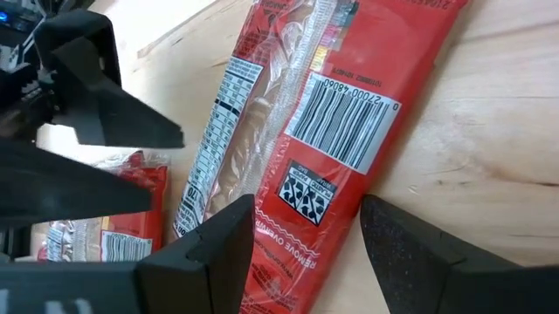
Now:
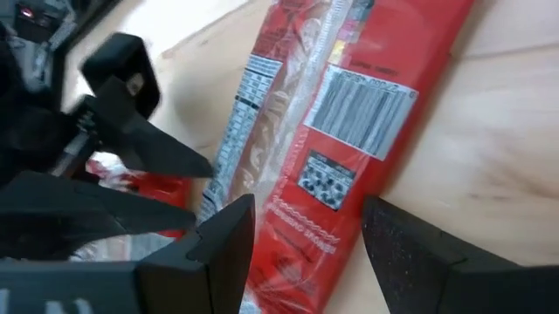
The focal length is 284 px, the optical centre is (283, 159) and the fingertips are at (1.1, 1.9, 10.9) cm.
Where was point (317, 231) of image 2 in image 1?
[298, 245]
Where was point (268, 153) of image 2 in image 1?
[249, 162]
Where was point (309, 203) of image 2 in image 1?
[290, 216]
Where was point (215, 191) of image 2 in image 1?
[195, 198]
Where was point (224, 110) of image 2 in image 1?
[202, 112]
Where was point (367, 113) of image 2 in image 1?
[349, 125]
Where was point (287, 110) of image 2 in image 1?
[268, 117]
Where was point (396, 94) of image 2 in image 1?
[379, 106]
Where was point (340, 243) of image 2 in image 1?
[320, 258]
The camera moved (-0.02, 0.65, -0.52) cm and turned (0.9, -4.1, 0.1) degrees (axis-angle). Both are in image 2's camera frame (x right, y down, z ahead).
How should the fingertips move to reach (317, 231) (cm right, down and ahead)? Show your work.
Match in image 1: (298, 245)
Lens distortion: small
With the camera's turn undone = (298, 245) rotated by (-0.9, 4.1, -0.1) degrees = (319, 250)
Shift in y = 250 − 231 = 19 px
Pixels from centre = 250 − 159 = 91 px
Depth = (focal length × move down − pixels from centre × move ahead) / shift = (284 × 0.65 − 91 × (-0.52)) / 19 = (184.6 − (-47.32)) / 19 = 231.92 / 19 = 12.2 cm
Right of the camera = (x − centre x) × depth / focal length = (317 − 283) × 12.2 / 284 = 1.5 cm
Down from the camera = (y − centre y) × depth / focal length = (231 − 159) × 12.2 / 284 = 3.1 cm
Offset = (right, down, depth) − fingertips = (1.5, 3.1, 12.2) − (1.1, 1.9, 10.9) = (0.4, 1.2, 1.3) cm
If I closed now, would that point be between the fingertips? maybe
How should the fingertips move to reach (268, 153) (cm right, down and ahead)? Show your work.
Match in image 1: (249, 162)
Lens distortion: small
With the camera's turn undone = (249, 162) rotated by (-0.9, 4.1, -0.1) degrees = (269, 166)
Shift in y = 166 − 153 = 13 px
Pixels from centre = 166 − 159 = 7 px
Depth = (focal length × move down − pixels from centre × move ahead) / shift = (284 × 0.65 − 7 × (-0.52)) / 13 = (184.6 − (-3.64)) / 13 = 188.24 / 13 = 14.5 cm
Right of the camera = (x − centre x) × depth / focal length = (268 − 283) × 14.5 / 284 = -0.8 cm
Down from the camera = (y − centre y) × depth / focal length = (153 − 159) × 14.5 / 284 = -0.3 cm
Offset = (right, down, depth) − fingertips = (-0.8, -0.3, 14.5) − (1.1, 1.9, 10.9) = (-1.9, -2.2, 3.6) cm
If I closed now, would that point be between the fingertips? no
